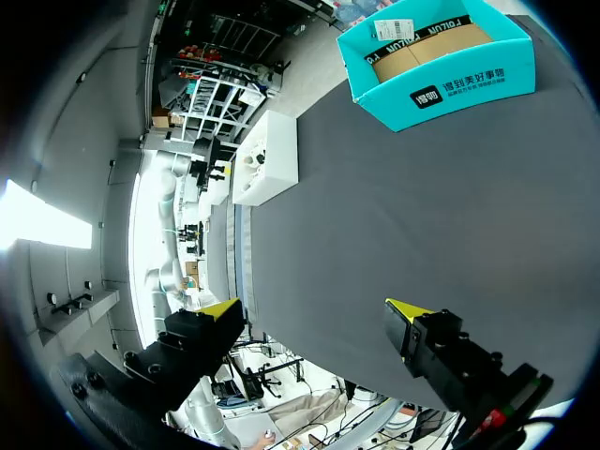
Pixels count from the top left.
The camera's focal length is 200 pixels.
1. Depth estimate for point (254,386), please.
Roughly 222.9 centimeters.
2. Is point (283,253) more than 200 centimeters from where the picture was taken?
No.
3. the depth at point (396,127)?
Roughly 38.4 centimeters.
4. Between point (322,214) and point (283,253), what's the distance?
Roughly 26.5 centimeters.
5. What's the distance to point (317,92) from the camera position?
Roughly 193.1 centimeters.
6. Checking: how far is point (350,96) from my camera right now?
Roughly 51.7 centimeters.
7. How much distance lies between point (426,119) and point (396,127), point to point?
Roughly 7.7 centimeters.
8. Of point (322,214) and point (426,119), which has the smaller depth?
Point (426,119).
